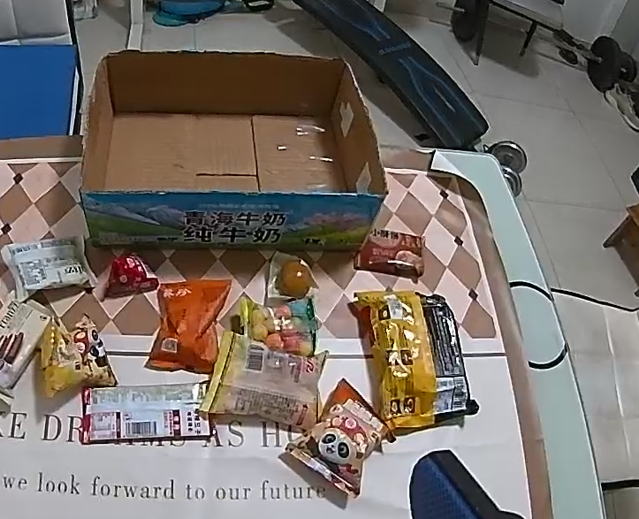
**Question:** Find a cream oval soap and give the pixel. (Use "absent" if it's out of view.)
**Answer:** absent

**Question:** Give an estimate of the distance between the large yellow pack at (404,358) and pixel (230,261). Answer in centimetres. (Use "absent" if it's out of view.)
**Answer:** 21.4 centimeters.

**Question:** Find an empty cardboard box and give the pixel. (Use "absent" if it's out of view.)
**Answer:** (236,137)

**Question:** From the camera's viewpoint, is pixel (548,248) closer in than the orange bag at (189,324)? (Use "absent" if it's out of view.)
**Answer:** No.

